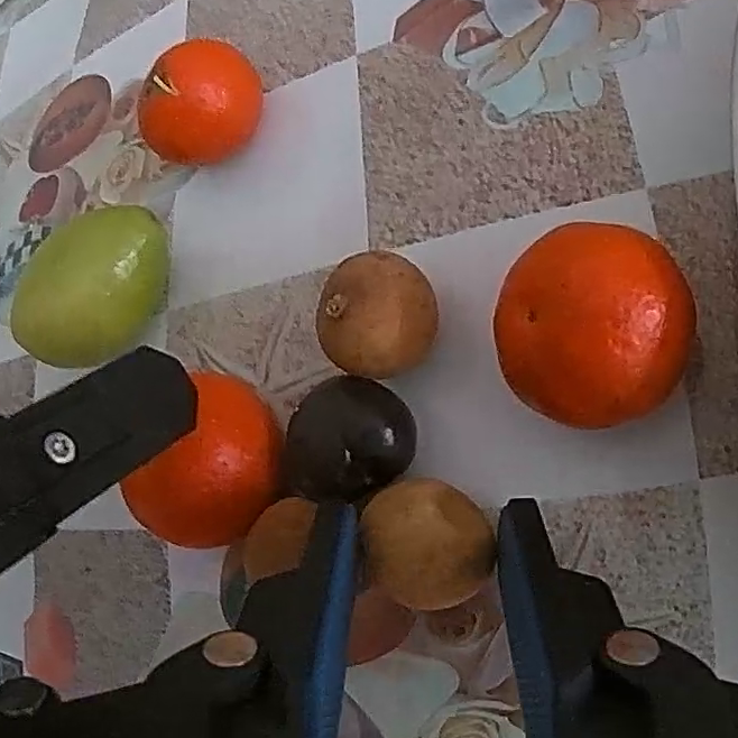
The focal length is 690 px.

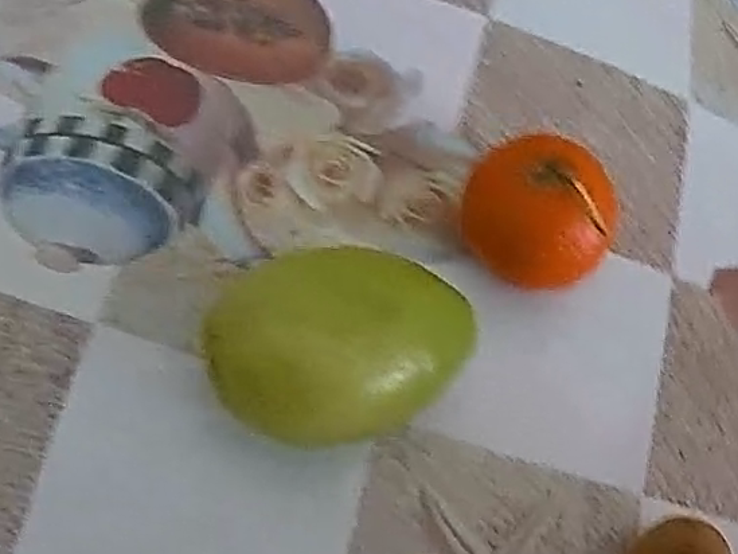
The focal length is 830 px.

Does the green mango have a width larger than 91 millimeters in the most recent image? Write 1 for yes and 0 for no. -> 0
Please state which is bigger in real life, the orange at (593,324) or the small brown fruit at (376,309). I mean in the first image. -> orange
